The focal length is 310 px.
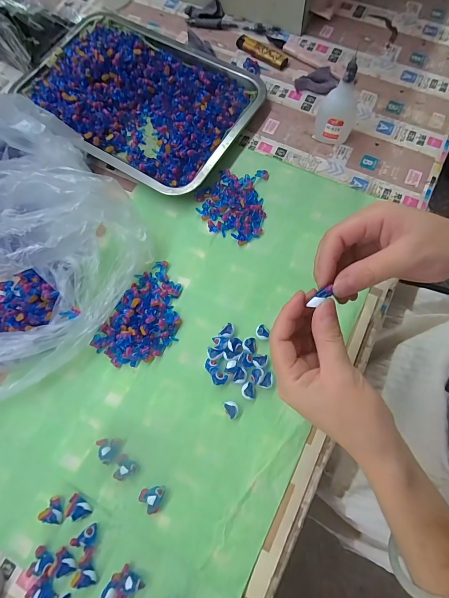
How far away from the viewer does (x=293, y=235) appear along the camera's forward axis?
0.36 m

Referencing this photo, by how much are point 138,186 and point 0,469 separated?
0.34 m

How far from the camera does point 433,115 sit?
0.39 meters

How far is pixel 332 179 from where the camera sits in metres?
0.38

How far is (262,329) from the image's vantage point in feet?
1.07

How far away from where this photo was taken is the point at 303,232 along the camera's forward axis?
362 millimetres

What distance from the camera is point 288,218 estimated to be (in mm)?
370

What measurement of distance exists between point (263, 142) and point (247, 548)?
0.44 m

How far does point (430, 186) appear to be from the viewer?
367 mm

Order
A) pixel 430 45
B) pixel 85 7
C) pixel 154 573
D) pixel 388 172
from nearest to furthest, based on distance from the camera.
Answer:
pixel 154 573 < pixel 388 172 < pixel 430 45 < pixel 85 7

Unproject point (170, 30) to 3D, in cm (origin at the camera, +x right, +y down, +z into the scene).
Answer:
(-8.3, -41.7, 47.0)

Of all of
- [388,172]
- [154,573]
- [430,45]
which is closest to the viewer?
[154,573]

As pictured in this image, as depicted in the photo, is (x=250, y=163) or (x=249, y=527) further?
(x=250, y=163)

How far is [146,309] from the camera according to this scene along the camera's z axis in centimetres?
33.9

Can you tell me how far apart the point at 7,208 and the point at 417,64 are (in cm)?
54.3

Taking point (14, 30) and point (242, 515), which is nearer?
point (242, 515)

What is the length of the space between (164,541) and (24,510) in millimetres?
137

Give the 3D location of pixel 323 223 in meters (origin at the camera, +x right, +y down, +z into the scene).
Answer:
(0.118, -0.090, 0.364)

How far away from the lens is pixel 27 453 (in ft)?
1.07

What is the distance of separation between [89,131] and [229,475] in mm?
435

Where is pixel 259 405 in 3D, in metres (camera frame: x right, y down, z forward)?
(0.035, 0.104, 0.313)

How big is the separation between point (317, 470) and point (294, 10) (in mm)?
582

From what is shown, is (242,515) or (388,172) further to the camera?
(388,172)
